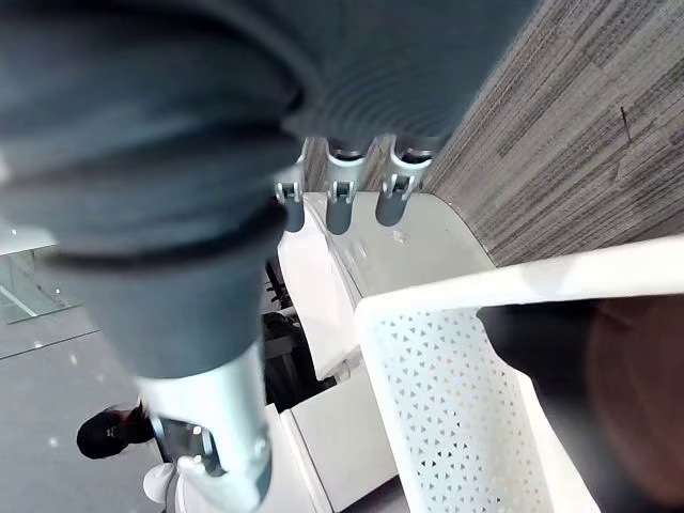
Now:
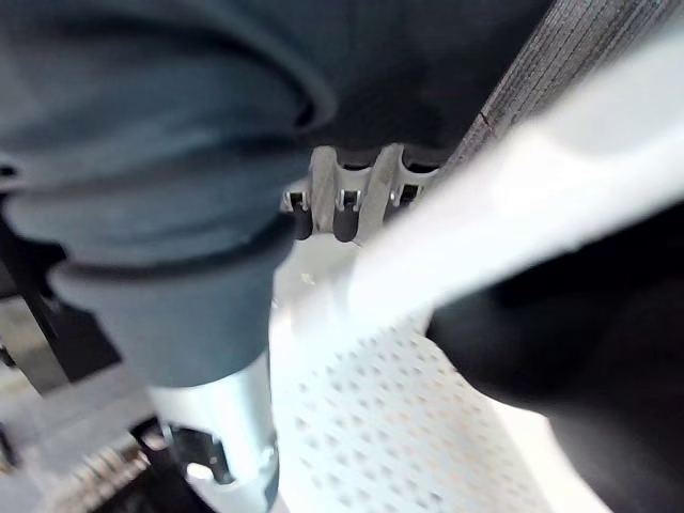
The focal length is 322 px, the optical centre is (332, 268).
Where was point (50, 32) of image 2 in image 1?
on the gripper
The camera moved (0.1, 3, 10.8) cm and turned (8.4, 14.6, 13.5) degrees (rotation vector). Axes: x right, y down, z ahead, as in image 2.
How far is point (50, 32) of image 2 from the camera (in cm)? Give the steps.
In image 1: it moves with the camera, so can't triangulate
Depth by eye ≈ 3.1 cm
